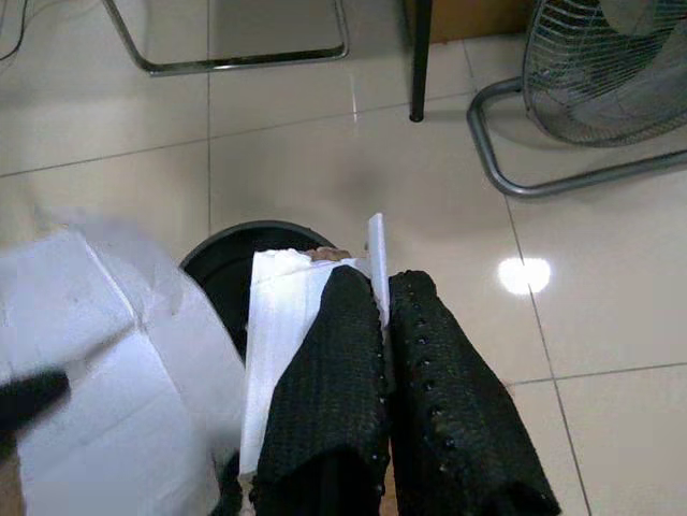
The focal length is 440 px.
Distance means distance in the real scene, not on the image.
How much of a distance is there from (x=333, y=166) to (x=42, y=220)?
590mm

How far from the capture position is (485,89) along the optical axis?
2.674ft

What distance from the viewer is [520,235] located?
2.445 feet

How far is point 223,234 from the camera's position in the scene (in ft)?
1.73

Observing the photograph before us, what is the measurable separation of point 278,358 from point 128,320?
18.0 cm

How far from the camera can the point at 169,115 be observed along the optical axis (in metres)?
0.90

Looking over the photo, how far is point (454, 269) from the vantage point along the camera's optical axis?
0.74 meters

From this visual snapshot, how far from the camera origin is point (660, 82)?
1.758ft

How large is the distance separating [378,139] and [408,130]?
60mm

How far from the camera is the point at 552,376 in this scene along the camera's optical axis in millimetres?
669

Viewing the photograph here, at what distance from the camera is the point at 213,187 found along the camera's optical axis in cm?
84.4

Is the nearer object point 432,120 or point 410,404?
point 410,404

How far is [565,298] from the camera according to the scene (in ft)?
2.31

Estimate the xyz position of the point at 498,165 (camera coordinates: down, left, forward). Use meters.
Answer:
(-0.158, -0.279, 0.787)

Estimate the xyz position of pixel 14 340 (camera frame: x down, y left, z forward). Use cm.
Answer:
(4.2, 15.7, 20.6)

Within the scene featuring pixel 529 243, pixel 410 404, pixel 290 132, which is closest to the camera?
pixel 410 404

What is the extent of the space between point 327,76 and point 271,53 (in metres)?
0.14

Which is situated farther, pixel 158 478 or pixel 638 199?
pixel 638 199

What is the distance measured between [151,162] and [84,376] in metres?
0.74

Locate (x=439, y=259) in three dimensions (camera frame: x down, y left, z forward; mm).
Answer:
(12, -163, 750)

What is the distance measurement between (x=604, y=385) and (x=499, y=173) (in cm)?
37.4

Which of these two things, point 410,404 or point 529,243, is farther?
point 529,243

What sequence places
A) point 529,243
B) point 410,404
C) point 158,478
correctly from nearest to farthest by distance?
point 410,404 < point 158,478 < point 529,243
